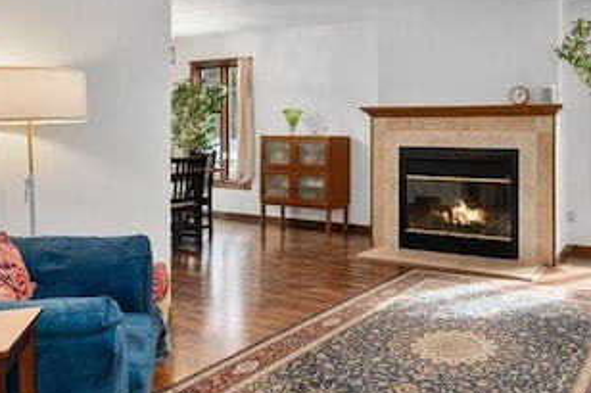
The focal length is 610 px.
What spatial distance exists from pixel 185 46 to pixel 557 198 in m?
5.36

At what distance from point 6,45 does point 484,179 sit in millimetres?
3715

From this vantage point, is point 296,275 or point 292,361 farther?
point 296,275

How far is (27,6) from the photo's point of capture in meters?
3.26

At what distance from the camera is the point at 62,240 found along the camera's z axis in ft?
9.06

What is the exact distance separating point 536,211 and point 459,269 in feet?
2.72

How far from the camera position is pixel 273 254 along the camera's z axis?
232 inches

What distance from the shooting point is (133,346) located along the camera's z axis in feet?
7.64

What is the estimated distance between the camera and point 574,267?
4.94 metres

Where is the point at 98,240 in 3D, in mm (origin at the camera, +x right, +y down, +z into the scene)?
(-787, 170, 2748)

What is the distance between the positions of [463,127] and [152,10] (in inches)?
112

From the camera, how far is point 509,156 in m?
5.07

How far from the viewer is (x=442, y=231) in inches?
218

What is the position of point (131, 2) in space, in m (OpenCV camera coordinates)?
(-0.94, -1.14, 3.72)

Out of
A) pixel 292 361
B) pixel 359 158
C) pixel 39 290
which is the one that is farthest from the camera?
pixel 359 158

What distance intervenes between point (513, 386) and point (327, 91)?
484 centimetres

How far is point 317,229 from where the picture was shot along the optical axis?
714 cm

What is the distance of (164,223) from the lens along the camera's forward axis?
4036mm

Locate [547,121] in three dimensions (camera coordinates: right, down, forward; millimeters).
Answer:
(2121, -622, 4841)

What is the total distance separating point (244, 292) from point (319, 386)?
69.1 inches

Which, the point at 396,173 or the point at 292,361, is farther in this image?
the point at 396,173

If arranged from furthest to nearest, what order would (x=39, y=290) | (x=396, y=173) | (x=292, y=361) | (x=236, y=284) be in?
(x=396, y=173) → (x=236, y=284) → (x=292, y=361) → (x=39, y=290)

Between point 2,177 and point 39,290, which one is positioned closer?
point 39,290
